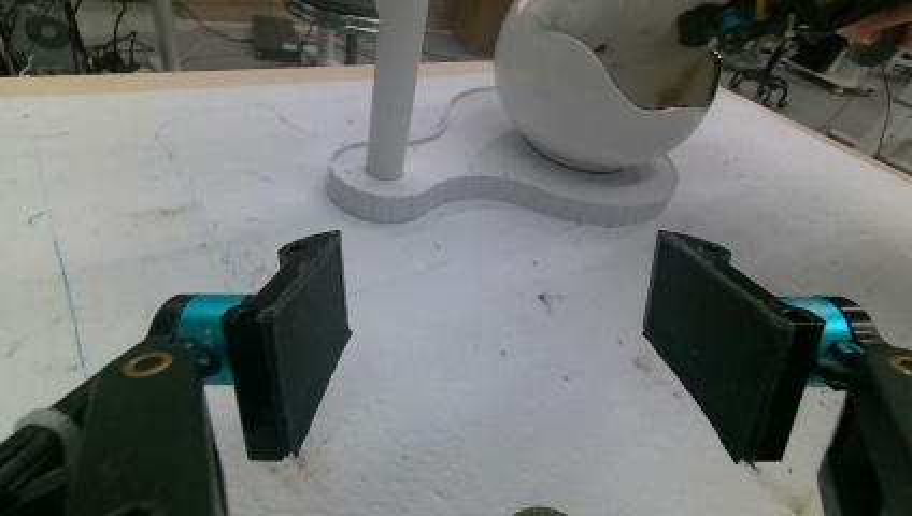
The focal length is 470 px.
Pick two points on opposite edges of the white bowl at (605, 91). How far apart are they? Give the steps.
Actual size ≈ 13.2 cm
Edges: (497, 86), (717, 86)
Size in the image = 717 - 497 = 220 px
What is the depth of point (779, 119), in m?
0.551
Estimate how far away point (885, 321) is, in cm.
26.9
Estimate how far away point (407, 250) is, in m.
0.226
